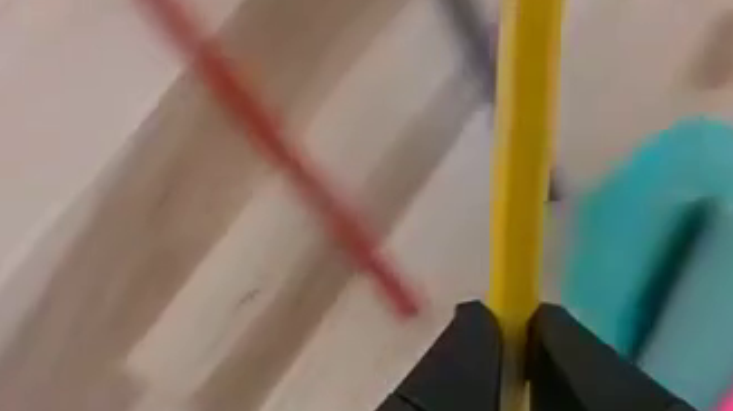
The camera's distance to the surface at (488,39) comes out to 26.4 cm.
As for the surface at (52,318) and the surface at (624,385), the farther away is the surface at (52,318).
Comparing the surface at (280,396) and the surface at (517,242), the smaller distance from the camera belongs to the surface at (517,242).
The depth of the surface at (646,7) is 27.0 cm.
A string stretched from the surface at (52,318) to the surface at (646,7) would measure 23.8 cm.
